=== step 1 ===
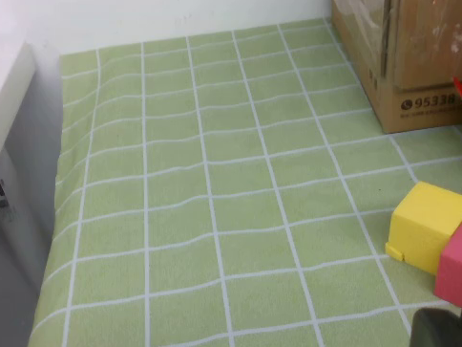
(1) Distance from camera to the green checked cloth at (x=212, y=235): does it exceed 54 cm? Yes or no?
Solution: No
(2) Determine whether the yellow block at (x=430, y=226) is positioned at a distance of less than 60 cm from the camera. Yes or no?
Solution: Yes
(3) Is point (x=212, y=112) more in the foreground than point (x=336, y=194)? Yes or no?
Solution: No
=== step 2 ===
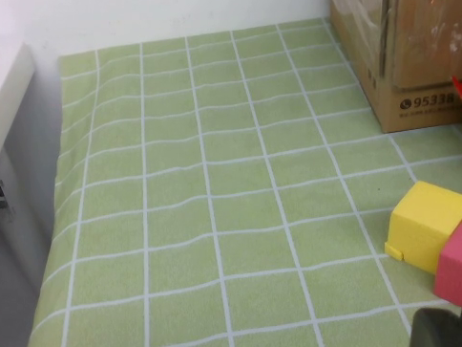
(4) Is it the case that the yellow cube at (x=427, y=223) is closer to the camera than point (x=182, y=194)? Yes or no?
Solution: Yes
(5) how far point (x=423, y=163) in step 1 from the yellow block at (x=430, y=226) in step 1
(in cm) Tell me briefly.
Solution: Straight line: 11.0 cm.
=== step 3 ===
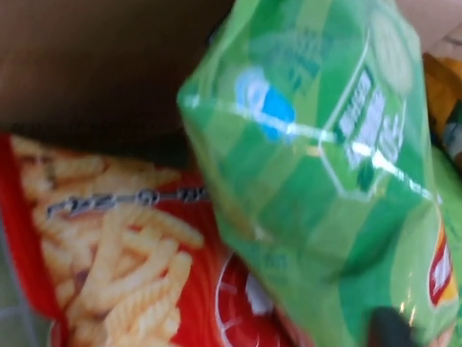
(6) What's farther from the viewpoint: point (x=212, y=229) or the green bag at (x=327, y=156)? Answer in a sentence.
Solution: Point (x=212, y=229) is further.
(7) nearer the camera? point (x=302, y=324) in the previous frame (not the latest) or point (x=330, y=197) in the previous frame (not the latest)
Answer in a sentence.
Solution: The closer one is point (x=302, y=324) in the previous frame (not the latest).
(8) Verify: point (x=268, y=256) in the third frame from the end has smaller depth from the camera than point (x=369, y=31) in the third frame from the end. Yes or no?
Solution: Yes
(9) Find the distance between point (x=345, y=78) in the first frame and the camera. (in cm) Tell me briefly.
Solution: Maybe 54.1 cm.
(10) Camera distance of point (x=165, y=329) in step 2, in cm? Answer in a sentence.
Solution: I'd estimate 34.0 cm.
